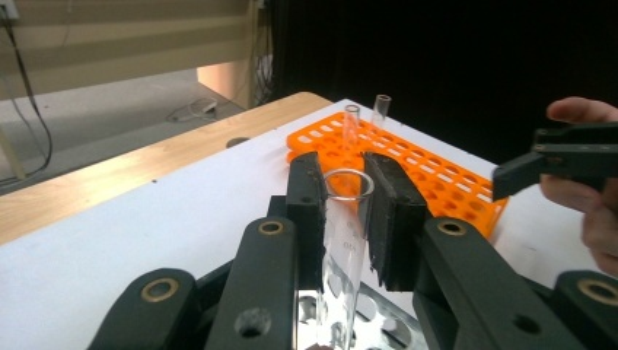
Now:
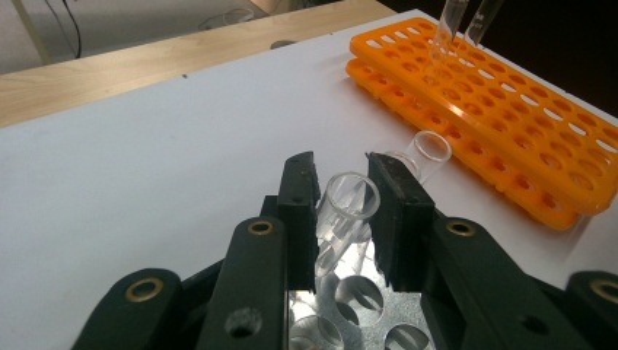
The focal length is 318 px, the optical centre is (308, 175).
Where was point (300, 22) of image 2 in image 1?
[251, 120]
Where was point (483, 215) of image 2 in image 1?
hidden
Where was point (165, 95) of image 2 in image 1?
[138, 199]
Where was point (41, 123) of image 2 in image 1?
[33, 237]
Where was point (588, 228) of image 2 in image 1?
hidden
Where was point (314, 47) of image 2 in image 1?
[261, 142]
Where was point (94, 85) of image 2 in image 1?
[75, 197]
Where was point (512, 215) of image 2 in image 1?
hidden
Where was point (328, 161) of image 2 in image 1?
hidden
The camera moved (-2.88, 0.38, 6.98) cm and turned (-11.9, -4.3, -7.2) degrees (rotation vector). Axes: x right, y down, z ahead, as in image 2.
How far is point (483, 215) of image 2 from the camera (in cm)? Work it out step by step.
In image 1: hidden, so can't triangulate
Depth by eye ≈ 25.2 cm
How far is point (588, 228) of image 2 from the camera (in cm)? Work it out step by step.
In image 1: hidden, so can't triangulate
Depth by eye ≈ 26.1 cm
